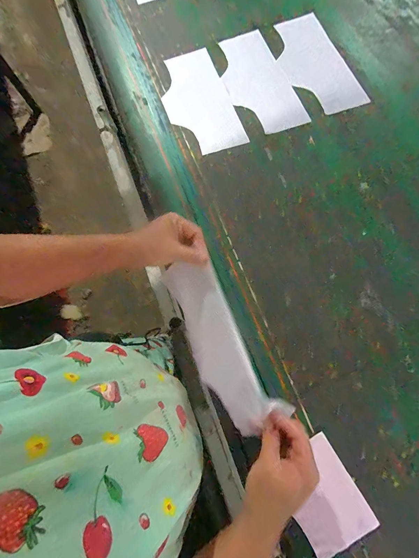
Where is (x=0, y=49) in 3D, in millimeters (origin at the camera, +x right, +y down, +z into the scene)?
(-904, -993, 1204)

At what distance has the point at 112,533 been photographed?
0.241 metres

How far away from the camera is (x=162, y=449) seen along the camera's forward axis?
329 mm

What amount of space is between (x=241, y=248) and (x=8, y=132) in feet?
3.019

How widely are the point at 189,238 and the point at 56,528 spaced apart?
35.5 cm

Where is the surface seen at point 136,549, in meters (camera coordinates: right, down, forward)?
(-0.066, 0.241, 0.249)

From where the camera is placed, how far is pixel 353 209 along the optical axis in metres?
0.562

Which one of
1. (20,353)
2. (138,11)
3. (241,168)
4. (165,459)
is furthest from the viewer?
(138,11)

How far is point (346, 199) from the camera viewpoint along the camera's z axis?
0.572 metres

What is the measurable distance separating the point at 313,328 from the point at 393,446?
0.762 feet

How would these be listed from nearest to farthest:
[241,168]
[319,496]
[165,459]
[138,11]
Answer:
[165,459] < [319,496] < [241,168] < [138,11]

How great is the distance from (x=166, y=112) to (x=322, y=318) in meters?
0.591

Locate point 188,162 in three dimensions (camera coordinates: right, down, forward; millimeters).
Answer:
(-50, -268, 643)

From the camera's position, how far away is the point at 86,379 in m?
0.310

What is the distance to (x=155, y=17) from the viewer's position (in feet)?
2.540

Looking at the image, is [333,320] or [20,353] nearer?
[20,353]

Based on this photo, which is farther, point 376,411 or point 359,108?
point 359,108

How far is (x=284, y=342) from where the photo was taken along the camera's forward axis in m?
0.523

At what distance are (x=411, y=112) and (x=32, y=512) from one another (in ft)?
2.996

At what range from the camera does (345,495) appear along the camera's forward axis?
44.6 cm

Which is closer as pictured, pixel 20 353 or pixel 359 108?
pixel 20 353

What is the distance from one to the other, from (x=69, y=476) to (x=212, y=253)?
424 millimetres

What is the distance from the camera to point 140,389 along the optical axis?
1.157 feet
